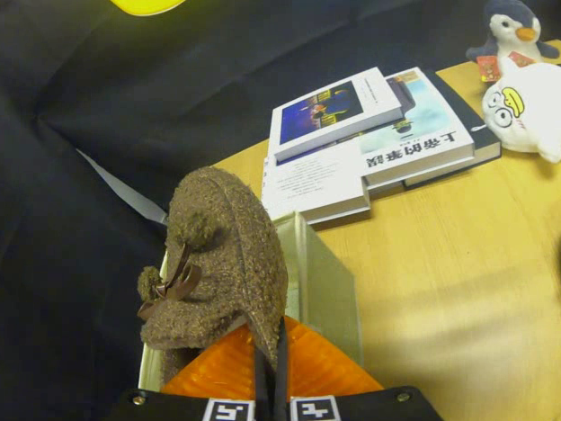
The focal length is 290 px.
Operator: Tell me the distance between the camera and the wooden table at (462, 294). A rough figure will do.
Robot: Approx. 288 mm
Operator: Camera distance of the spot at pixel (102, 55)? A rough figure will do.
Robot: Approx. 571 mm
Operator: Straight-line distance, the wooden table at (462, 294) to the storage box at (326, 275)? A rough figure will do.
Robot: Approx. 176 mm
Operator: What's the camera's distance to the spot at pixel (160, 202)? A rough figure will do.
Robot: Approx. 1067 mm
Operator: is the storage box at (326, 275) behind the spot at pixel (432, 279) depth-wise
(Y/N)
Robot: N
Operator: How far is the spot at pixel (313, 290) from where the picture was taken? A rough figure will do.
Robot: Approx. 235 mm
